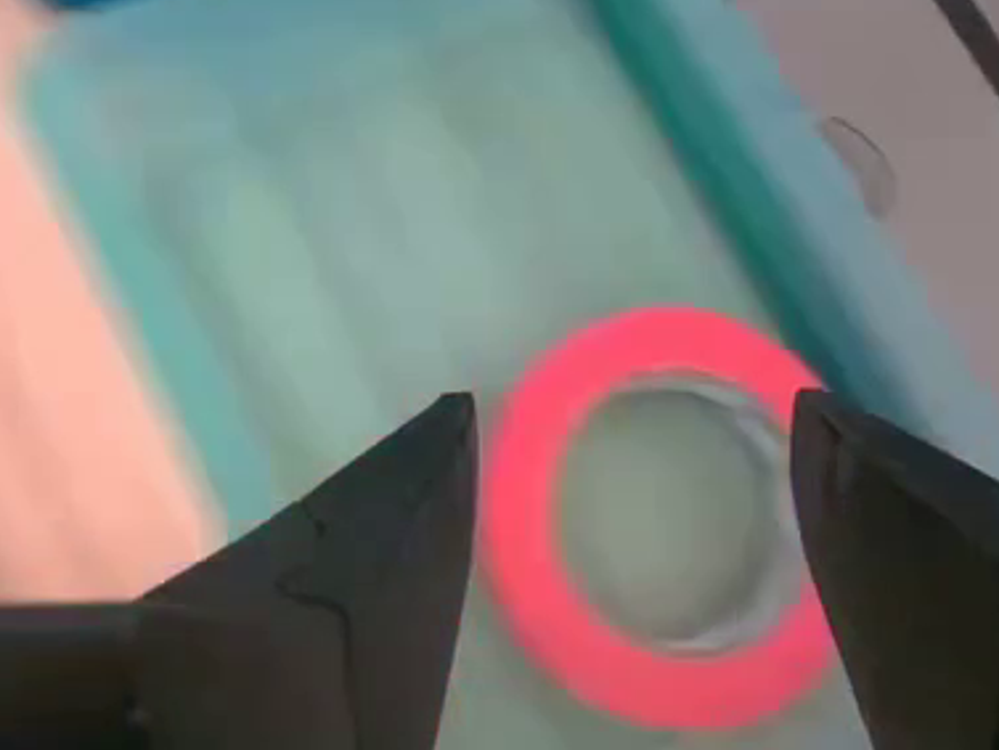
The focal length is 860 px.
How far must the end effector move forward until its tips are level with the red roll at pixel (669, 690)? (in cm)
About 8.5 centimeters along the axis.
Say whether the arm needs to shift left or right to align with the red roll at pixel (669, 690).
Going by the photo, right.
